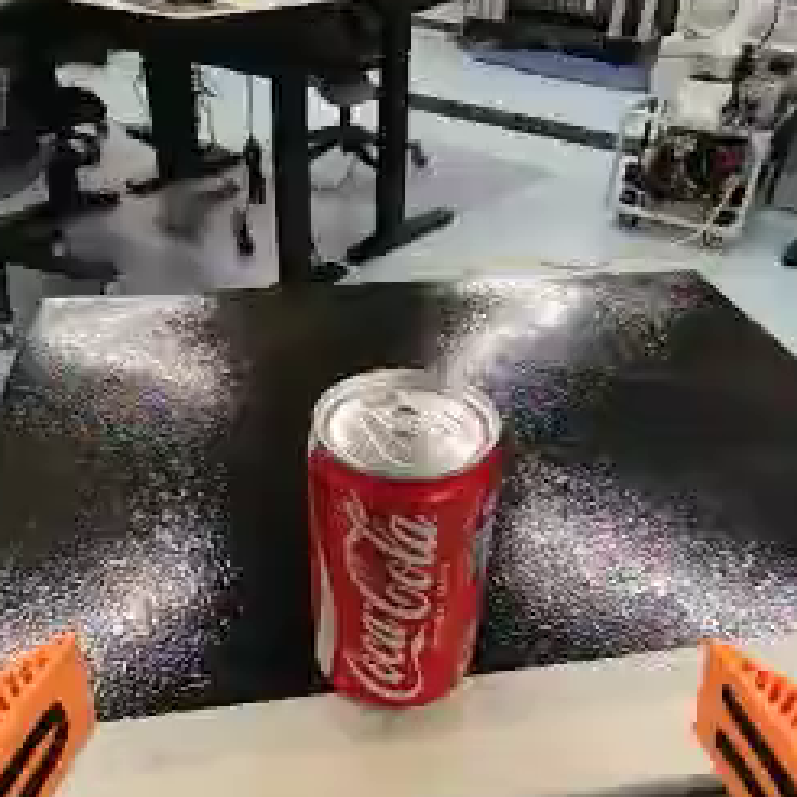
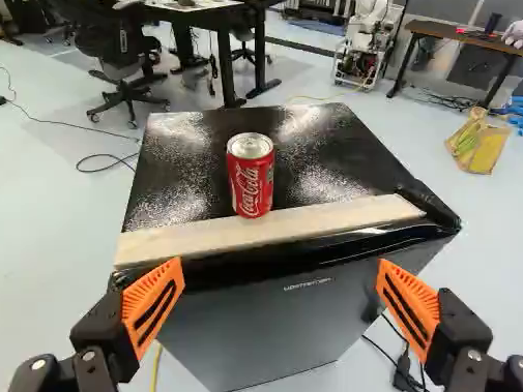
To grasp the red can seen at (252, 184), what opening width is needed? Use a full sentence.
For the red can seen at (252, 184), the width is 5 cm.
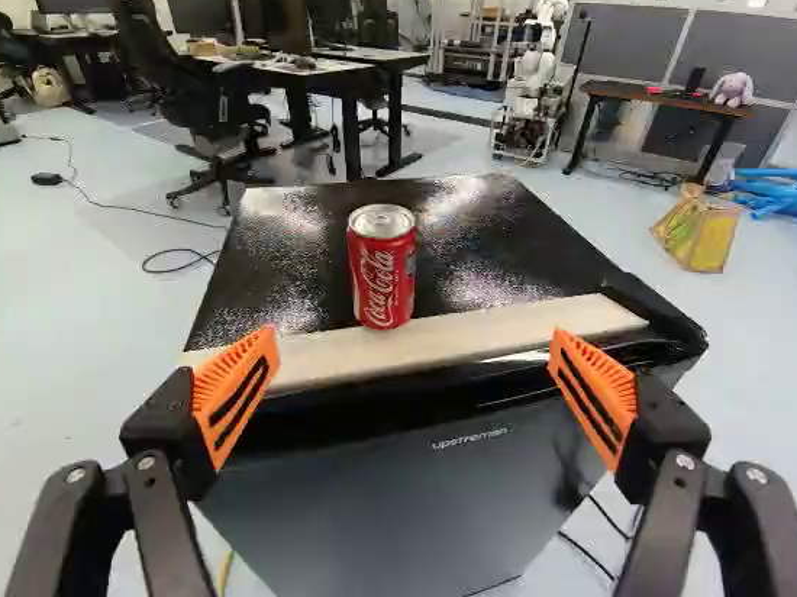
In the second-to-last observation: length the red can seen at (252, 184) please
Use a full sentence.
The length of the red can seen at (252, 184) is about 11 cm.
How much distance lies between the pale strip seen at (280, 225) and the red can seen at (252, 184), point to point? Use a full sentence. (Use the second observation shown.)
The straight-line distance between the pale strip seen at (280, 225) and the red can seen at (252, 184) is 8 cm.
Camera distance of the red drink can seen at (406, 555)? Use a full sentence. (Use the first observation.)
The red drink can seen at (406, 555) has a depth from the camera of 22 cm.
